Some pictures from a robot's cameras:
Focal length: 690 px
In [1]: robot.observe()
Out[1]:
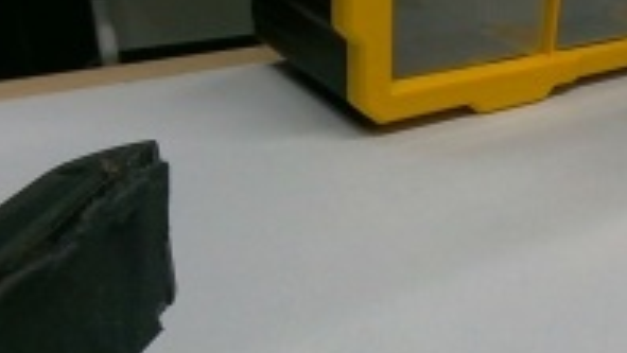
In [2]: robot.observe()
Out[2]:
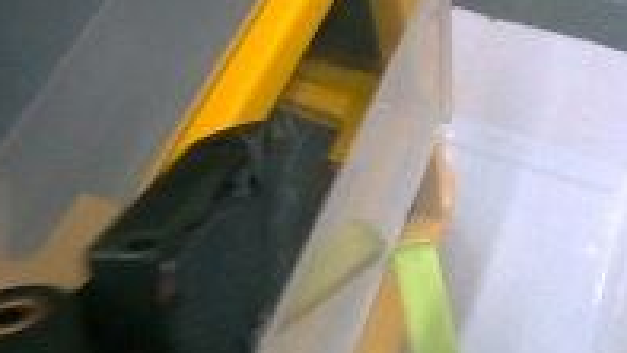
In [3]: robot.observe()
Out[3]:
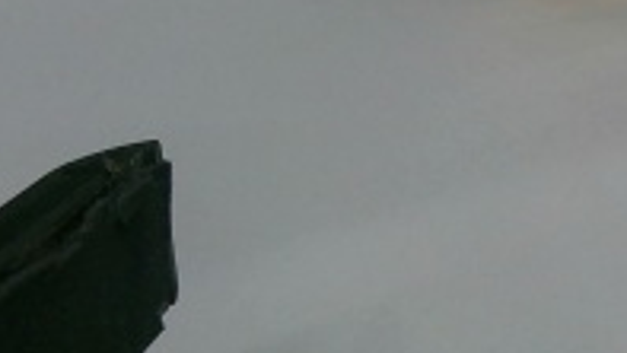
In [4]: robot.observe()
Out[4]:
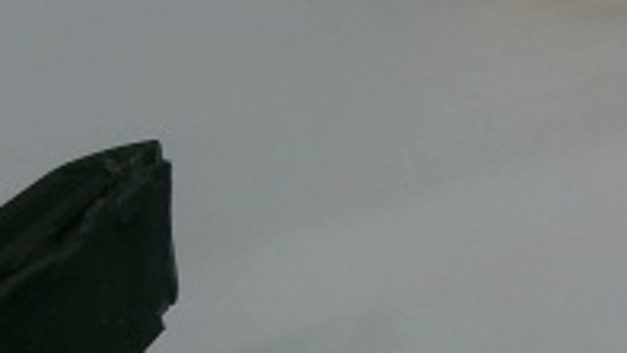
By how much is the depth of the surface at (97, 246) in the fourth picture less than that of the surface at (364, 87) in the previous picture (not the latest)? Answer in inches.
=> 6.7 inches
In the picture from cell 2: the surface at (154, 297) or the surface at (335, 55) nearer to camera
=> the surface at (154, 297)
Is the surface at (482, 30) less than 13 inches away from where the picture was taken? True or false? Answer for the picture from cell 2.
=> true
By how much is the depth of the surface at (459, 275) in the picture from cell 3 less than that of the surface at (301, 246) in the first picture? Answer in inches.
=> 3.9 inches
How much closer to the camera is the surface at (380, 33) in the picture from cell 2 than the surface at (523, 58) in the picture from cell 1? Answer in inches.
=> 7.7 inches
